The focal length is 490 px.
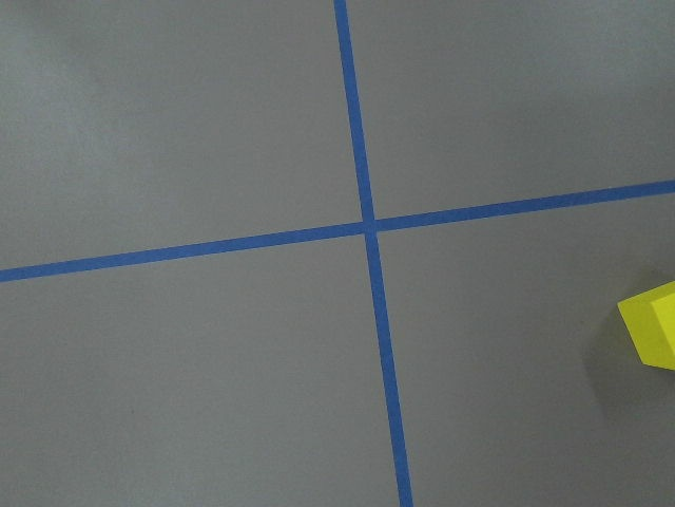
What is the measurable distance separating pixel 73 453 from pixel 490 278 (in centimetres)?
36.2

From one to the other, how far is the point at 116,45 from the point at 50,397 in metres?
0.301

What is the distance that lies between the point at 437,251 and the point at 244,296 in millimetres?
158

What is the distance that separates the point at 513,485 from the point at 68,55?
20.01 inches

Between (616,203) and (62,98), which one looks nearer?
(616,203)

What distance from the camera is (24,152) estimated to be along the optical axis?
1.374 ft

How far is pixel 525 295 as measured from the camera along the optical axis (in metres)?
0.380

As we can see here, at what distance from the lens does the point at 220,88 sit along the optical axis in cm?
41.1

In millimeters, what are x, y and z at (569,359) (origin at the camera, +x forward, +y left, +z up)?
(374, -177, -79)

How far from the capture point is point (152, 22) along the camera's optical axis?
421 millimetres

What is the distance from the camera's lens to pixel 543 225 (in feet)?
1.260

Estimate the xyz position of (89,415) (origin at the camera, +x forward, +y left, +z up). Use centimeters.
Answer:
(39.5, 20.1, -12.9)

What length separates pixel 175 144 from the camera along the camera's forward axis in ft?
1.344

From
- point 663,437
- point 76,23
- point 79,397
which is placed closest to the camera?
point 663,437

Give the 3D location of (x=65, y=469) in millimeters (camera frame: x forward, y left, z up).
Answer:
(393, 219, -172)

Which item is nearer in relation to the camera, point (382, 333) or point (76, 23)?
point (382, 333)

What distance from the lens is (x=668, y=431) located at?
36.5 centimetres

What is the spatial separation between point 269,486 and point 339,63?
1.128ft

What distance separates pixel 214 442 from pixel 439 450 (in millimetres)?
175

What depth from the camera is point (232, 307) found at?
1.295 ft

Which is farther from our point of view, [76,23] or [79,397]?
[76,23]

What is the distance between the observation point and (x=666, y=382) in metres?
0.368

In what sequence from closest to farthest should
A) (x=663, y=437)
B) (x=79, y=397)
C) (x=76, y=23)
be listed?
1. (x=663, y=437)
2. (x=79, y=397)
3. (x=76, y=23)
